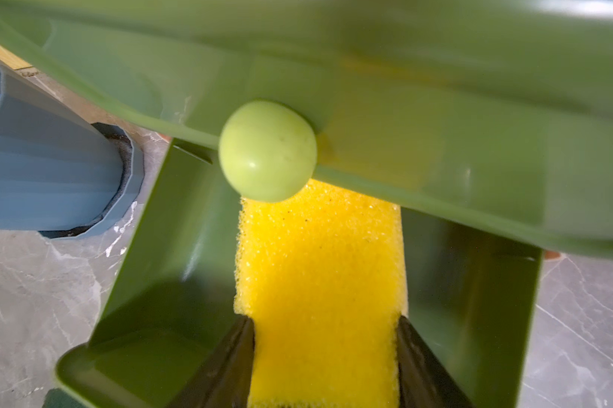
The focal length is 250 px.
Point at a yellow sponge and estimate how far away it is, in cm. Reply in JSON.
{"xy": [320, 251], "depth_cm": 8.7}
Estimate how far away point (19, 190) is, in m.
0.199
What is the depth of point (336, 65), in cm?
4.7
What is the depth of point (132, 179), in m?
0.280
